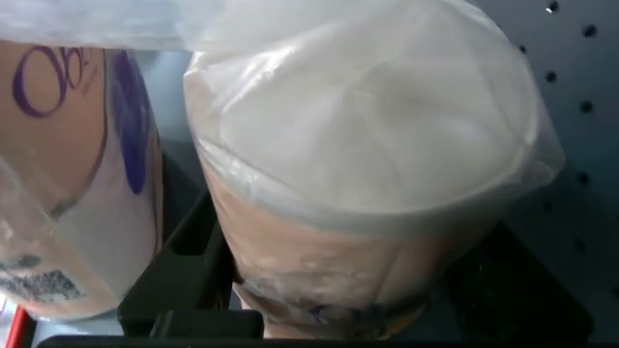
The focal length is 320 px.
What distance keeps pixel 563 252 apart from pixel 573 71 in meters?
0.098

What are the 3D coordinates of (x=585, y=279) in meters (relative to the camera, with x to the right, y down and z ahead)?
(0.140, 0.055, 0.165)

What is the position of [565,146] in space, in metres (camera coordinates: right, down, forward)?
(0.139, -0.015, 0.176)

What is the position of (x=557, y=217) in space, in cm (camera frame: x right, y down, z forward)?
(13.5, 2.5, 17.6)

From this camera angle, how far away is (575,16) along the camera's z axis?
0.171m

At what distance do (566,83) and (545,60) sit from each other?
19 millimetres

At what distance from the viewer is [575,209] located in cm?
16.9

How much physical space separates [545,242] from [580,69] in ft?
0.313

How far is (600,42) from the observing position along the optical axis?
0.162m

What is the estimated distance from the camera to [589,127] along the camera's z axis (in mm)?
167

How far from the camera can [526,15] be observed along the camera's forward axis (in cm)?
19.7

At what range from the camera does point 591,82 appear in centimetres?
16.6

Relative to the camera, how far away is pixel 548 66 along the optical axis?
0.605 ft

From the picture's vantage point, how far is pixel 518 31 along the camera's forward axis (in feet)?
0.658

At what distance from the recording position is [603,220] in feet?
0.528
